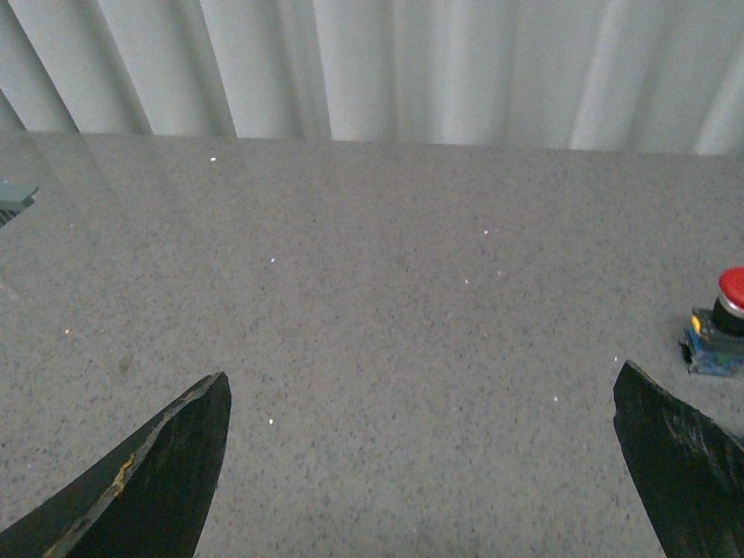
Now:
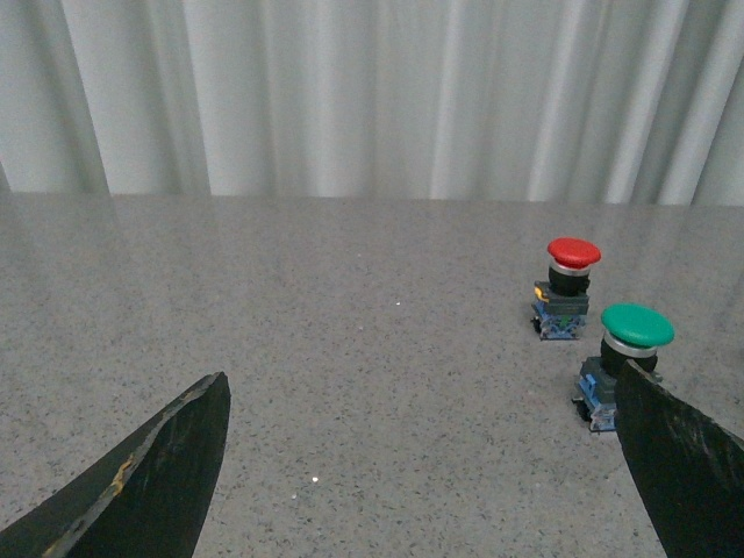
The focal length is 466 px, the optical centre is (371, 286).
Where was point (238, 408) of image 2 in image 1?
[363, 423]
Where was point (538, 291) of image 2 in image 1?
[697, 320]
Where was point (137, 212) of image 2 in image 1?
[263, 165]
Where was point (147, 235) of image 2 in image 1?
[273, 197]
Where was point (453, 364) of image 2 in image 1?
[583, 394]
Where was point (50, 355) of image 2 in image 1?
[199, 340]
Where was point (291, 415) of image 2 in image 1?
[412, 438]
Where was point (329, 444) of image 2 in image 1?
[448, 478]
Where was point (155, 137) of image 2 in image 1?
[277, 83]
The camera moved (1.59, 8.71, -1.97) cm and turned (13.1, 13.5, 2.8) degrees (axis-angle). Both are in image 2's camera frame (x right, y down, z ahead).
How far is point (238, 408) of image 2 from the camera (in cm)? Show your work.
Same point in image 1: (363, 423)
Lens distortion: small
Corrected for the turn = (363, 423) rotated by (-13.1, -13.5, -2.8) degrees = (254, 560)
Disparity in y = 560 − 408 = 152 px
Pixels from centre = 560 − 286 = 274 px
Depth = (focal length × move down − pixels from centre × move ahead) ÷ disparity = (466 × 8.71 − 274 × (-1.97)) ÷ 152 = (4058.86 − (-539.78)) ÷ 152 = 4598.64 ÷ 152 = 30.3 cm
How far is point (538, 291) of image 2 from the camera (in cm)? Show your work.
Same point in image 1: (697, 320)
Lens distortion: small
Corrected for the turn = (697, 320) rotated by (-13.1, -13.5, -2.8) degrees = (566, 408)
Disparity in y = 408 − 291 = 117 px
Pixels from centre = 408 − 286 = 122 px
Depth = (focal length × move down − pixels from centre × move ahead) ÷ disparity = (466 × 8.71 − 122 × (-1.97)) ÷ 117 = (4058.86 − (-240.34)) ÷ 117 = 4299.2 ÷ 117 = 36.7 cm
